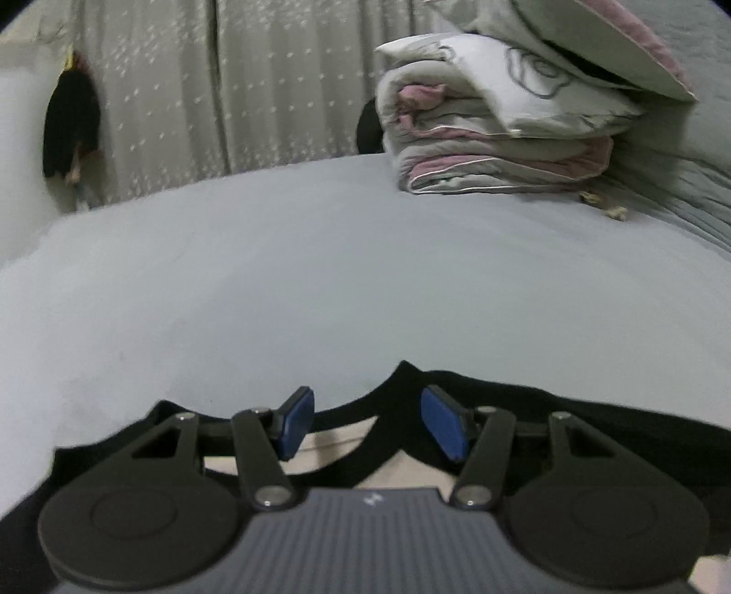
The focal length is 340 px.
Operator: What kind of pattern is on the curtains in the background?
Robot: The curtains have a pattern of small pale spots.
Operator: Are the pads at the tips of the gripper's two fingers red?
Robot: No, the pads on the gripper's fingers are blue.
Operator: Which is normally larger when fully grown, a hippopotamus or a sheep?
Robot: A fully grown hippopotamus is normally much larger than a sheep.
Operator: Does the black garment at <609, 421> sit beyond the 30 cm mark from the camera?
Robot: No.
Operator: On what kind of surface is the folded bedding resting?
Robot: The folded bedding is resting on a bed covered with a plain, pale grey sheet.
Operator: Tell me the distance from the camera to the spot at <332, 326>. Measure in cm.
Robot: Approx. 25.9 cm.
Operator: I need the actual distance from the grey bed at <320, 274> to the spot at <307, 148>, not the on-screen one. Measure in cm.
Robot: Approx. 191.2 cm.
